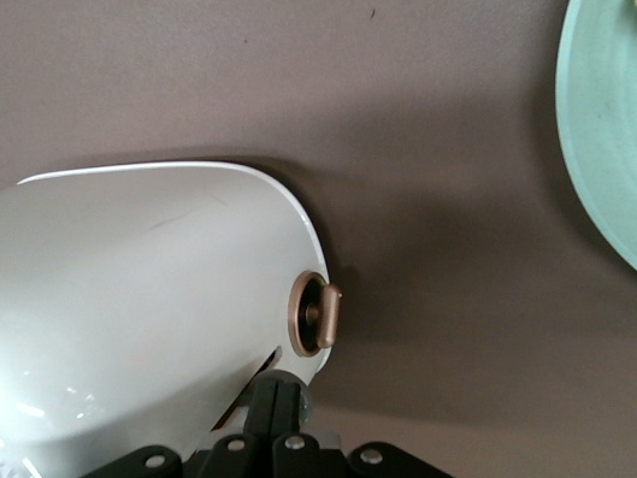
Where in the image do you see the brown round knob, and how far from the camera (in mm)? (Use 'absent' if it's out of view.)
<318, 317>, 217 mm
